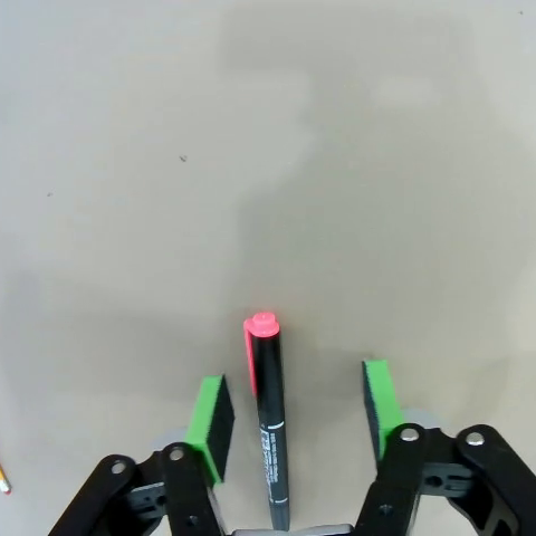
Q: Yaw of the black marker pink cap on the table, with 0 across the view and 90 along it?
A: 74°
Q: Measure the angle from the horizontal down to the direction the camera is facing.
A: 68°
